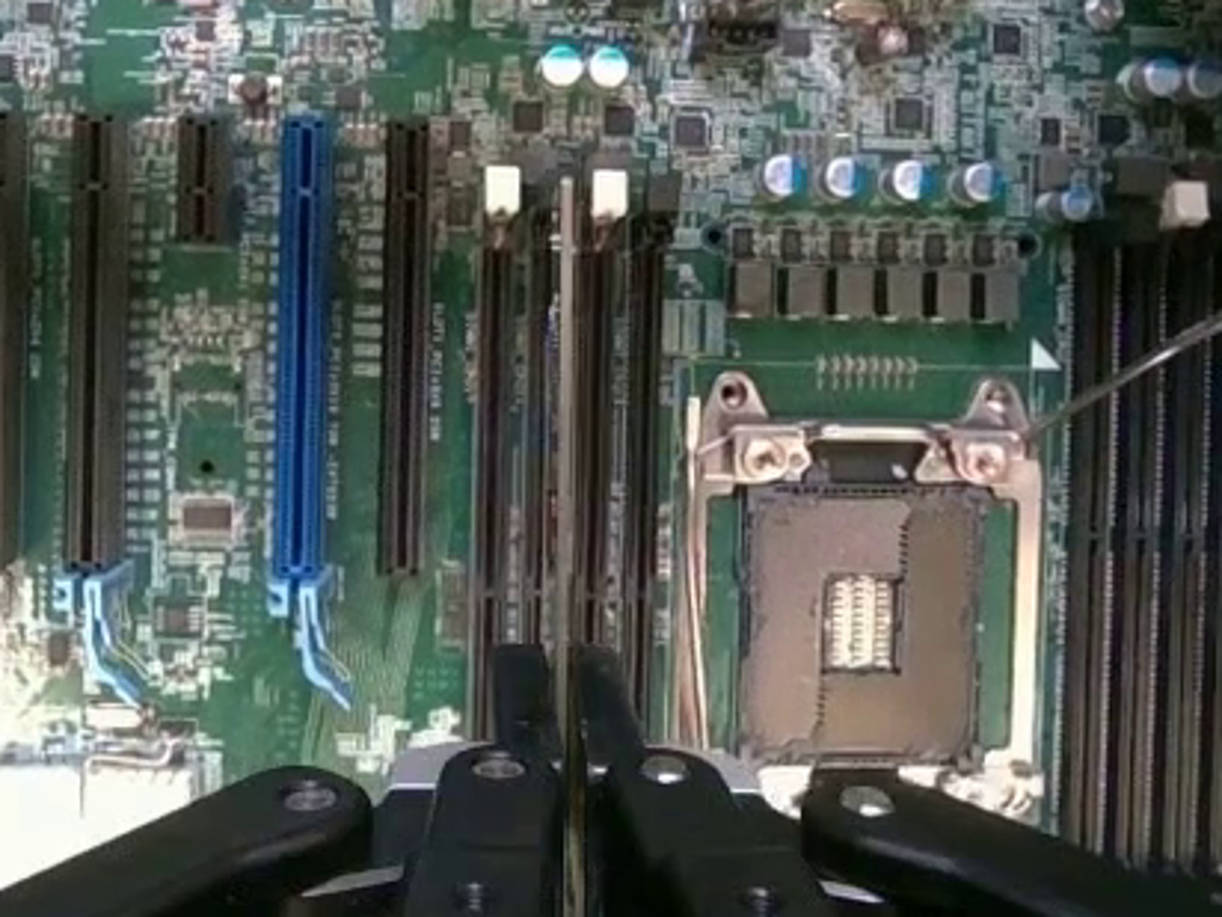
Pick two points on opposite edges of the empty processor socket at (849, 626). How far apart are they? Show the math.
Physical span ≈ 4.8 cm
Edges: (748, 626), (974, 626)
Apparent span = 974 - 748 = 226 px
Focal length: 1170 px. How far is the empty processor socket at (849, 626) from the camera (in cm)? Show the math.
Depth = focal length * physical span / apparent span = 1170 * 4.8 / 226 = 24.8 cm
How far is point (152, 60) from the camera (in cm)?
23.6
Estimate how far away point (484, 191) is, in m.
0.223
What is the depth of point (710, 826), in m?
0.097
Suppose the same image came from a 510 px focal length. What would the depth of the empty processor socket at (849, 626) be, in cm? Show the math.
Depth = focal length * physical span / apparent span = 510 * 4.8 / 226 = 10.8 cm
